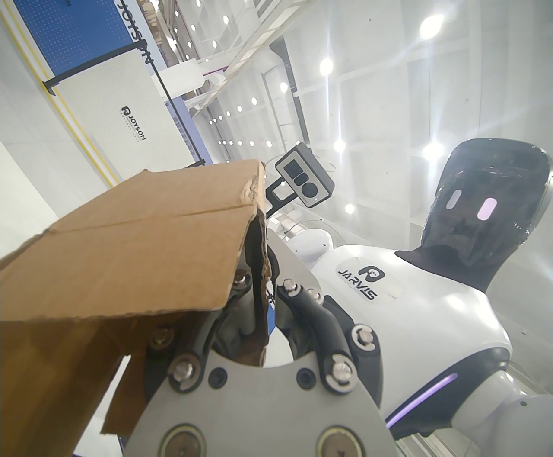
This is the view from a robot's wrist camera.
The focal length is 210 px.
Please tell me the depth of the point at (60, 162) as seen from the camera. 175.7 cm.
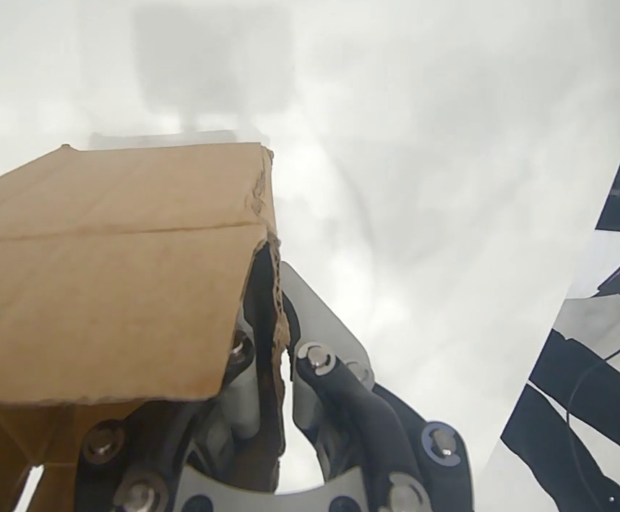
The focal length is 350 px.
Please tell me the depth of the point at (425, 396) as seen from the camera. 26.9 cm.
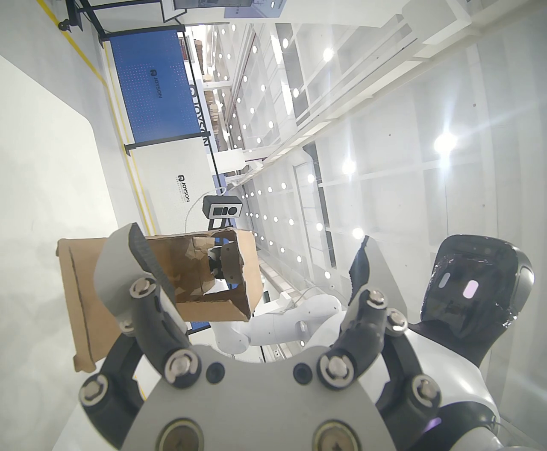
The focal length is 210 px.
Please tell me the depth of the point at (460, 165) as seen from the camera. 306.5 cm.
